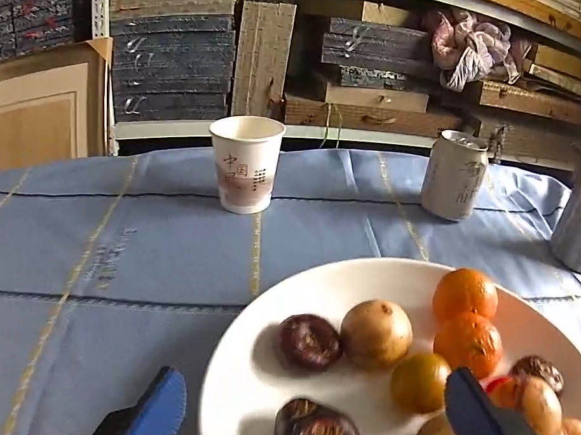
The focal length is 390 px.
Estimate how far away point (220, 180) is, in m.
0.37
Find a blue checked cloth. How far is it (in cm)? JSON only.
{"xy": [67, 281], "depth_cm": 28.2}
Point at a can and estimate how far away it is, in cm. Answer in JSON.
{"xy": [459, 157], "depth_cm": 37.9}
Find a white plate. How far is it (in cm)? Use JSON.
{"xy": [250, 373], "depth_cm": 22.0}
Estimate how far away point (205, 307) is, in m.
0.28
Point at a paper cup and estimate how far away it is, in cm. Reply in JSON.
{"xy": [247, 143], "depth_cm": 33.2}
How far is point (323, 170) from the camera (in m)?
0.47
